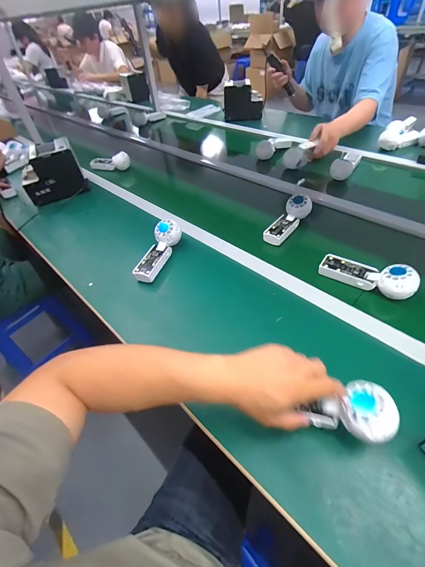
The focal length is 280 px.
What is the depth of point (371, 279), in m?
0.526
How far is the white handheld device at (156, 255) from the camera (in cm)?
65.7
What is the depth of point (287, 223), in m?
0.679
